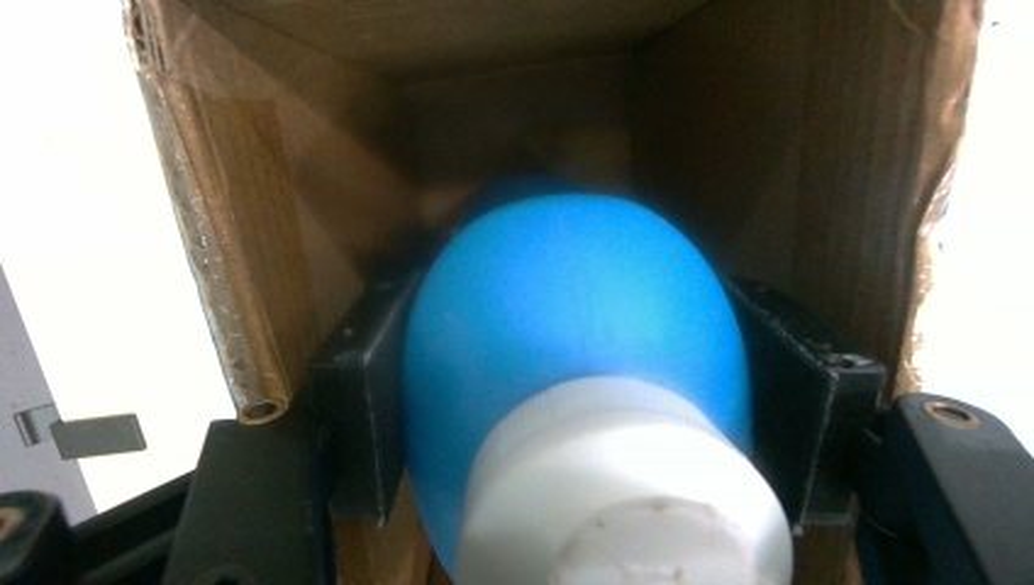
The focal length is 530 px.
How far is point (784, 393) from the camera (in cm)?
7.7
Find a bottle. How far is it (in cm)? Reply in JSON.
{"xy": [591, 483], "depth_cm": 5.2}
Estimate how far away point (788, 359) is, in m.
0.07
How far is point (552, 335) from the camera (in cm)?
7.1
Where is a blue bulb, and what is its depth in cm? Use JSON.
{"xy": [571, 291], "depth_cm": 7.3}
